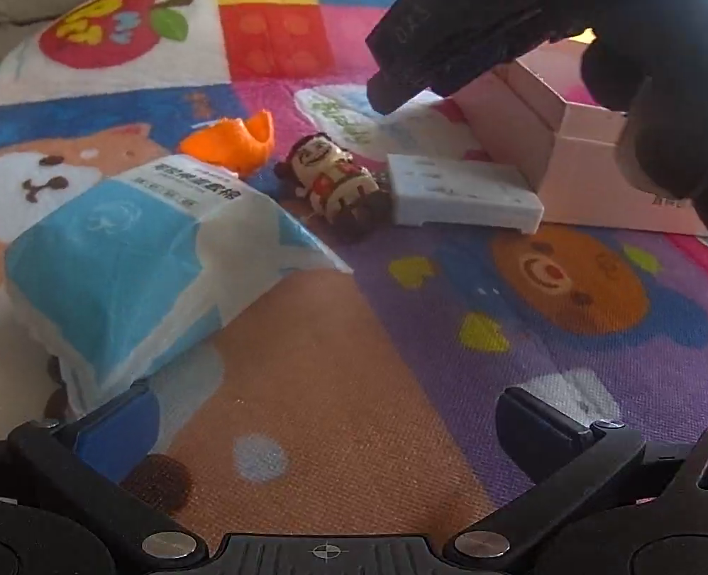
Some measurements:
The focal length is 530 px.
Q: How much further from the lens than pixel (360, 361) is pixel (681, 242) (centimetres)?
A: 9.1
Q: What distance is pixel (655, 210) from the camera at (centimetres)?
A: 26.8
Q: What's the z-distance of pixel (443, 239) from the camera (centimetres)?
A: 24.9
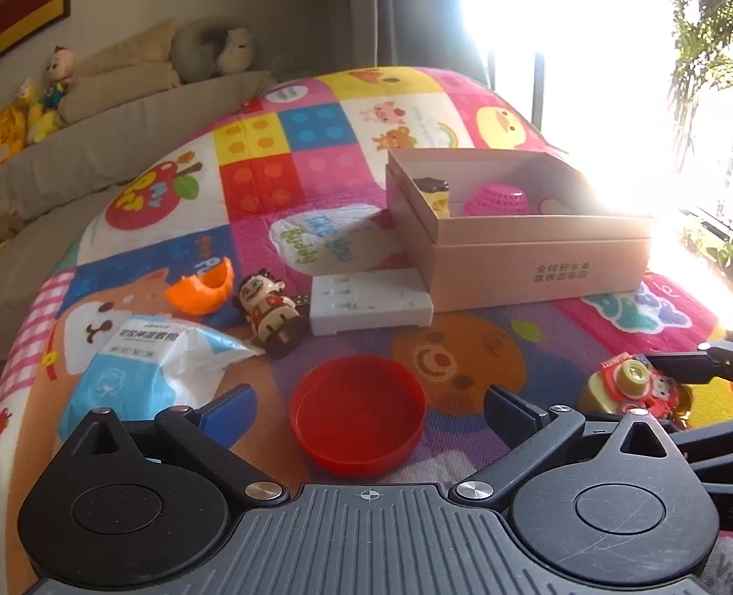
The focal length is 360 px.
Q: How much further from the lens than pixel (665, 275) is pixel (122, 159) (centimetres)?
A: 64.6
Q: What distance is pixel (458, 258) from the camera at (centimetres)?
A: 21.3
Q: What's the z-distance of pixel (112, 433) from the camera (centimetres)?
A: 7.0
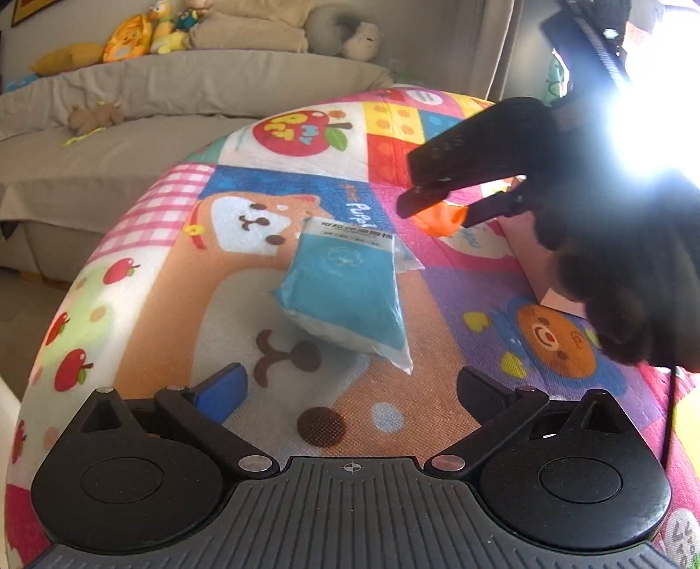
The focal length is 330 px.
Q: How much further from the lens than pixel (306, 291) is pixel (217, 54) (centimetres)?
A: 74.5
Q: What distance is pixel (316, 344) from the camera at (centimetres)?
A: 18.0
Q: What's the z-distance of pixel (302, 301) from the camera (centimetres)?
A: 15.6
